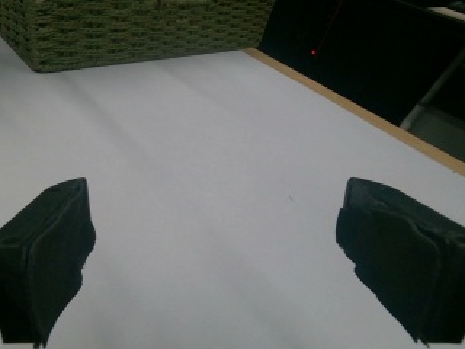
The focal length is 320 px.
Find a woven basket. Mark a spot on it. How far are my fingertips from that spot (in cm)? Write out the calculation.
Where the fingertips would meet: at (211, 192), depth ≈ 11.2 cm
Woven basket: at (66, 34), depth ≈ 31.4 cm
Forward = object depth − fingertip depth = 31.4 − 11.2 = 20.2 cm
Right of the fingertips ≈ -12.9 cm
Down from the fingertips ≈ -14.6 cm
Total distance = √(forward² + right² + down²) = √(20.2² + (-12.9)² + (-14.6)²) = 28.1 cm
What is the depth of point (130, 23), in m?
0.351
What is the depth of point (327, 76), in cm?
154.4
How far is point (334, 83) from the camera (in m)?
1.500
